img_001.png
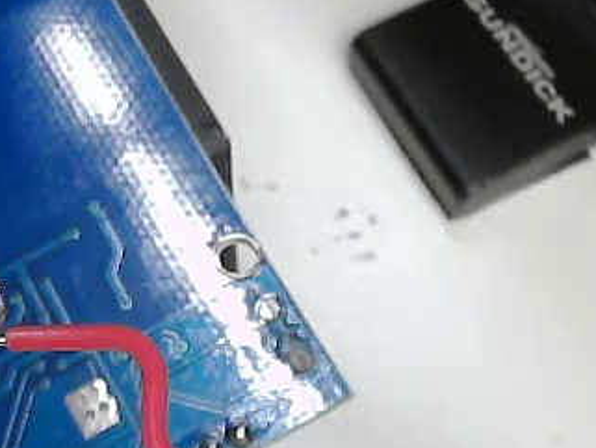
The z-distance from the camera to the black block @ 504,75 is 292 mm.
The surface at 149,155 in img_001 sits 217 mm from the camera.
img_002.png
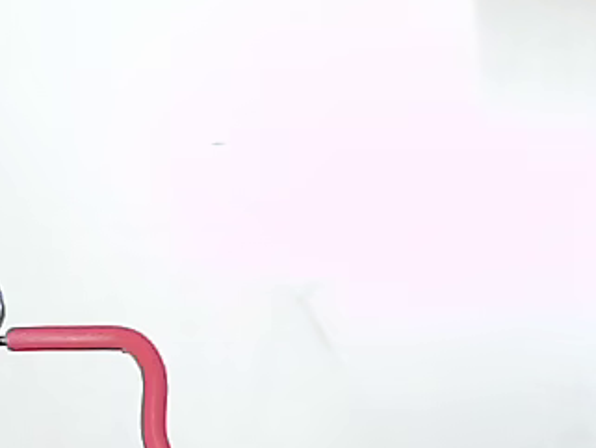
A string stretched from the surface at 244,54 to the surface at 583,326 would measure 95 mm.
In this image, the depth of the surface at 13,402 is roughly 251 mm.
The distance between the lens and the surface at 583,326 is 240 mm.
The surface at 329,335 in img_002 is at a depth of 248 mm.
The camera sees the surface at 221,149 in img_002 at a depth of 269 mm.
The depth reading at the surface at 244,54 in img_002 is 278 mm.
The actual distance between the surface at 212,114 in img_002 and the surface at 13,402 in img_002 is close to 74 mm.
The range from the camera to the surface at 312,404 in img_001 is 198 mm.
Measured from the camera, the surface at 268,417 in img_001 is 197 mm away.
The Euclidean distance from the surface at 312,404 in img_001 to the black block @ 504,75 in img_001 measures 122 mm.
